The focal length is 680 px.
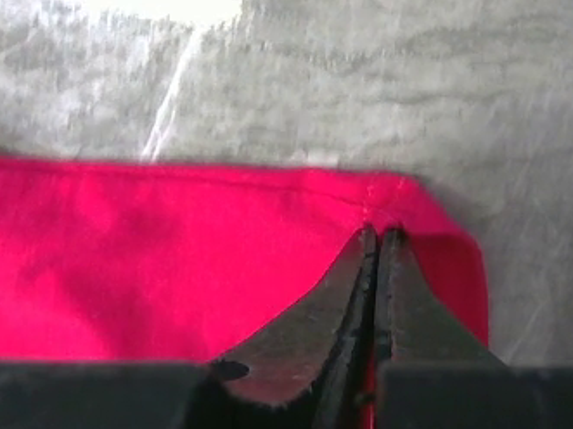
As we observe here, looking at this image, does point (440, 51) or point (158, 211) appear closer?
point (440, 51)

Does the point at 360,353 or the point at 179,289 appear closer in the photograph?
the point at 360,353

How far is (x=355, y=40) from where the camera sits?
0.470 ft

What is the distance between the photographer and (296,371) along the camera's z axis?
7.8 cm

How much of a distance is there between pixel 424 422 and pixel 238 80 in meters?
0.125

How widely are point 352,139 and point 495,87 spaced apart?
0.033m

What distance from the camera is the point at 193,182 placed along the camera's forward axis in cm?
15.8

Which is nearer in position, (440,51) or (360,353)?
(360,353)

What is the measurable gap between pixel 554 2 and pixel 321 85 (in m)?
0.053

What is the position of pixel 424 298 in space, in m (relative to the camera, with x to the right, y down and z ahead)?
(0.021, 0.013, 0.102)

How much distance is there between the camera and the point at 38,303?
16.9cm

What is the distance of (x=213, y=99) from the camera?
0.152 m

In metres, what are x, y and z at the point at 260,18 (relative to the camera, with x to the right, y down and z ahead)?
(-0.005, -0.042, 0.145)

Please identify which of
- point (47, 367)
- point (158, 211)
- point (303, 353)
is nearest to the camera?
point (47, 367)

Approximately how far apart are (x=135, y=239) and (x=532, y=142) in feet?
0.303

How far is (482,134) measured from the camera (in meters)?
0.145

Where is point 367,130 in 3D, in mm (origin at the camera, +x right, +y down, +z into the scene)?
(18, -18, 149)

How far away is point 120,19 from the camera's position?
0.150m

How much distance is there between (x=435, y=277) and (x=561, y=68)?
0.054 metres

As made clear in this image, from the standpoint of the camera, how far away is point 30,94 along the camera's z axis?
0.158 m

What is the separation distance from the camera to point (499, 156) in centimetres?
14.5

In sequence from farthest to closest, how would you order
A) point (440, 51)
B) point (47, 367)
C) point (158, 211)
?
point (158, 211) → point (440, 51) → point (47, 367)

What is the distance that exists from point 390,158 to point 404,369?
118mm
